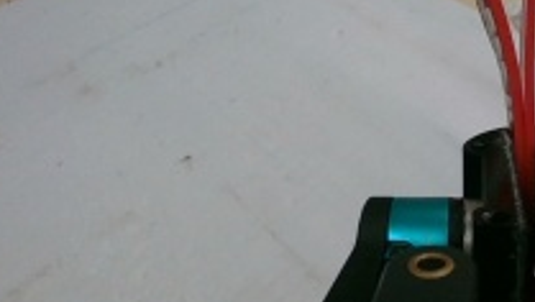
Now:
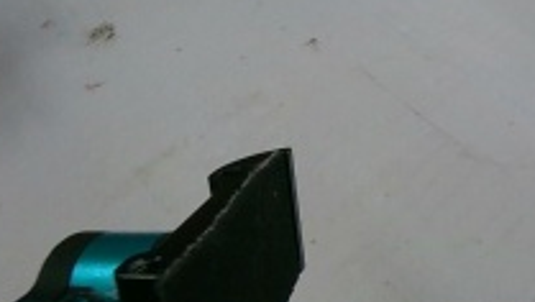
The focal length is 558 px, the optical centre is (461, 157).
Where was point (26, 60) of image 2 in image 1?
out of view
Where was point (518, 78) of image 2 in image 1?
[363, 199]
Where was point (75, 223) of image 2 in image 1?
out of view
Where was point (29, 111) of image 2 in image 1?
out of view
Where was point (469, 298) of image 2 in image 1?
out of view
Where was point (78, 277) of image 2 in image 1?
on the gripper
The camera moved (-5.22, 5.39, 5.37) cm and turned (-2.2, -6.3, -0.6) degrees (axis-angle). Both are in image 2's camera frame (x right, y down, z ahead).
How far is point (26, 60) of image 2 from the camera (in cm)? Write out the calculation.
Match in image 1: out of view, so can't triangulate
Depth by eye ≈ 36.1 cm
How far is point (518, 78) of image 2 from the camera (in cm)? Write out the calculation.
Match in image 1: (363, 199)
Lens distortion: small
Without the rotation = (363, 199) rotated by (2.2, 6.3, 0.6) degrees = (425, 176)
Shift in y = 176 − 78 = 98 px
Pixels from centre = 176 − 157 = 19 px
Depth = (focal length × move down − pixels from centre × move ahead) / shift = (558 × 5.39 − 19 × 5.37) / 98 = (3007.62 − 102.03) / 98 = 2905.59 / 98 = 29.6 cm
